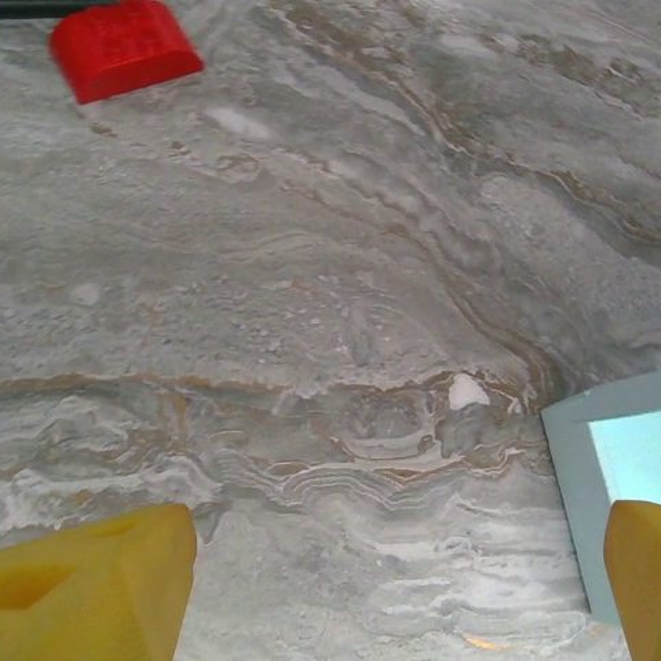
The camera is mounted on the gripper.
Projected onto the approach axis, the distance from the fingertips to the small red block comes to 8.4 inches.
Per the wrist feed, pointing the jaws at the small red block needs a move up.
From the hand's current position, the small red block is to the left.
